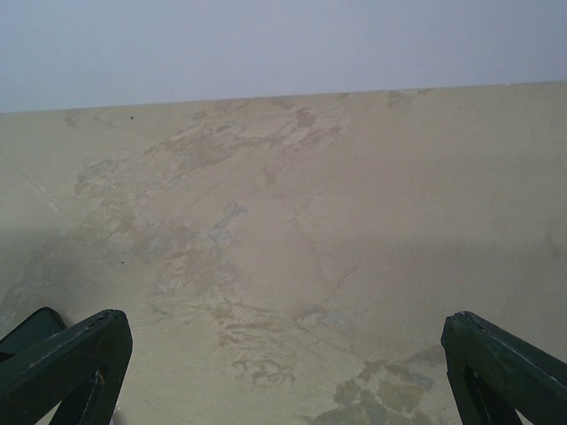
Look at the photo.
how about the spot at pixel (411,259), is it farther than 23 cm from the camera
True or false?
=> true
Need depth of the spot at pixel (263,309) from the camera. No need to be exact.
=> 31 cm
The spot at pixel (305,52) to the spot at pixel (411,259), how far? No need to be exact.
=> 32 cm
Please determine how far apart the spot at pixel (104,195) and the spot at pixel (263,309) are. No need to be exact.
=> 30 cm
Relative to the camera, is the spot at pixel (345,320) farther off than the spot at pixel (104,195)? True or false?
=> false
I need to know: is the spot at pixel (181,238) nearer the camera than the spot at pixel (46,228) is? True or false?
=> true
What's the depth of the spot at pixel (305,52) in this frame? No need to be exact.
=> 47 cm
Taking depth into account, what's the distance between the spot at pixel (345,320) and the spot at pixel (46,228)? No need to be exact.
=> 40 cm
